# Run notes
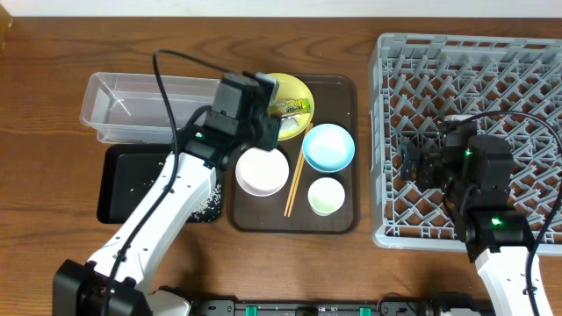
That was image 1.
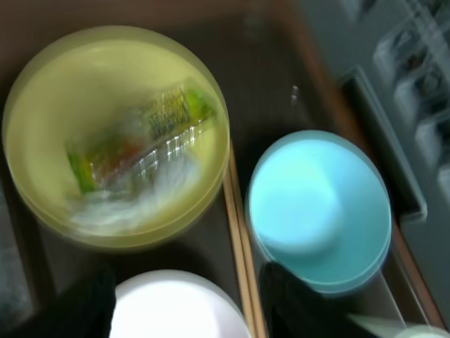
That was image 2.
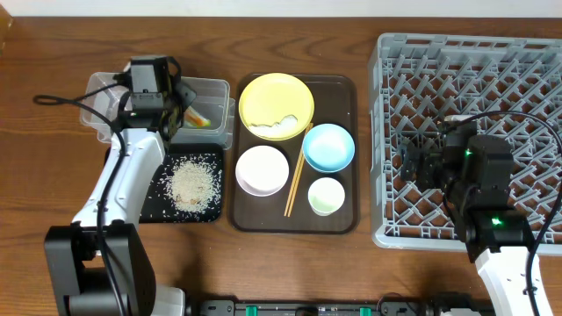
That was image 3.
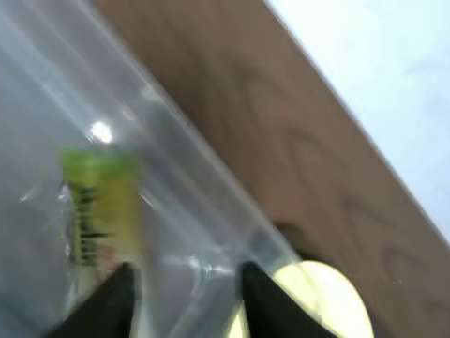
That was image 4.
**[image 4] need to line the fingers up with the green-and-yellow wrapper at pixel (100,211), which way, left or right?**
Left.

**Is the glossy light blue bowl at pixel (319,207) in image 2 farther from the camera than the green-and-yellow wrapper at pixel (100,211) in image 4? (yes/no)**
Yes.

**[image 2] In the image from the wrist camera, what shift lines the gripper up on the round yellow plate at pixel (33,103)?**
Left: 5.0 in and up: 0.4 in.

